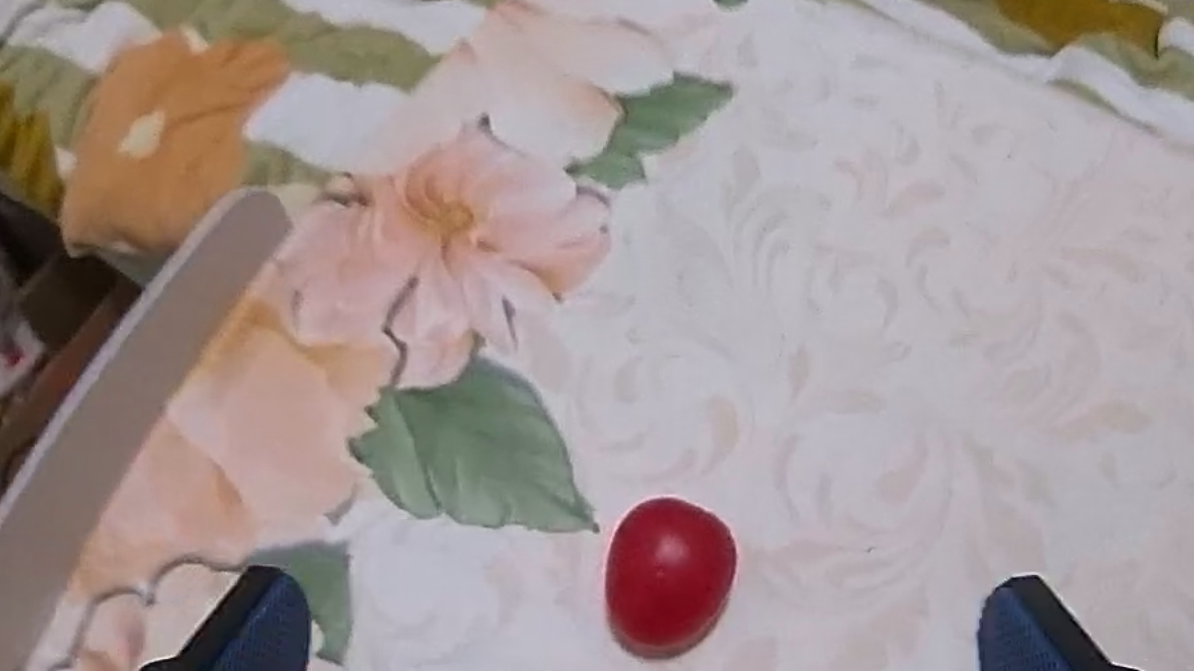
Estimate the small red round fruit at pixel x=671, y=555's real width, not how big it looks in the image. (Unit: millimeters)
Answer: 29
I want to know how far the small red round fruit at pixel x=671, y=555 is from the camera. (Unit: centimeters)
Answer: 17.9
